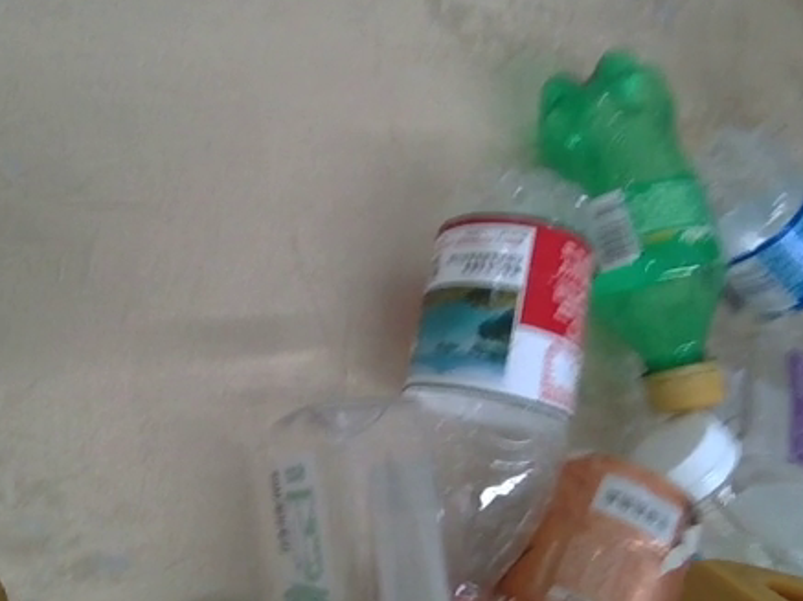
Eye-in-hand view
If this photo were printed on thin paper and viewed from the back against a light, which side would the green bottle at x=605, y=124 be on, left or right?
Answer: left
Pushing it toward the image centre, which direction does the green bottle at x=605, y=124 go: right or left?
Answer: left
